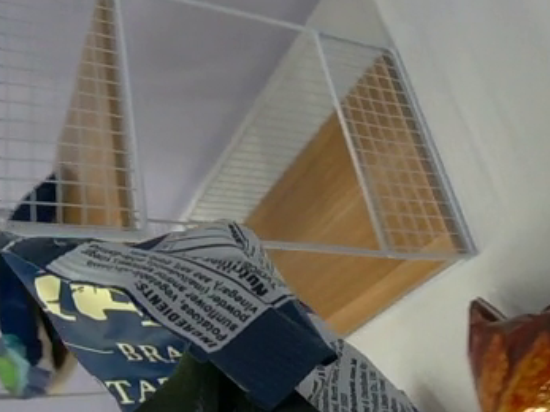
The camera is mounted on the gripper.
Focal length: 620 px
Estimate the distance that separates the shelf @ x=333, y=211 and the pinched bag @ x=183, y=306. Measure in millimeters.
It comes to 477 millimeters.
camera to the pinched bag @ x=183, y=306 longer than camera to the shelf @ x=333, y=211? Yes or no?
No.
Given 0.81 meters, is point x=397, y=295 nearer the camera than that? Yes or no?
Yes.
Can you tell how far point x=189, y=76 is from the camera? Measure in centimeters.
The camera is 70.7 centimeters from point x=189, y=76.
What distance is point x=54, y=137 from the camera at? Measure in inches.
29.3 inches from the camera.
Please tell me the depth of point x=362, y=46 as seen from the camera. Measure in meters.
I'd estimate 0.562 meters.
